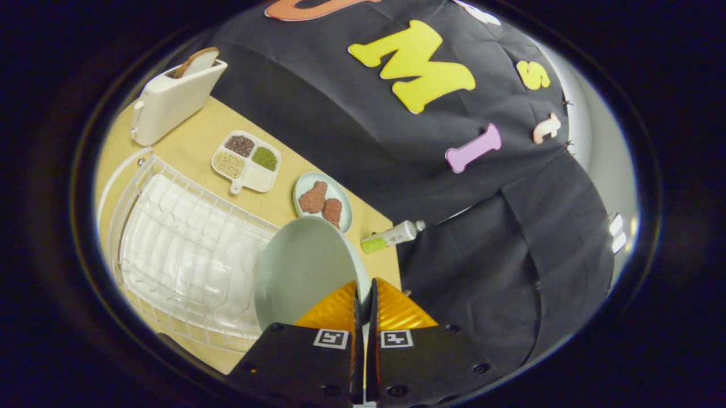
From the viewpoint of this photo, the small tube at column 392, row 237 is 50cm away.
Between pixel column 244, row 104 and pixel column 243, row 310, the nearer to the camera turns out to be pixel column 243, row 310.
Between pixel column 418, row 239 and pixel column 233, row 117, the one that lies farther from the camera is pixel column 418, row 239.
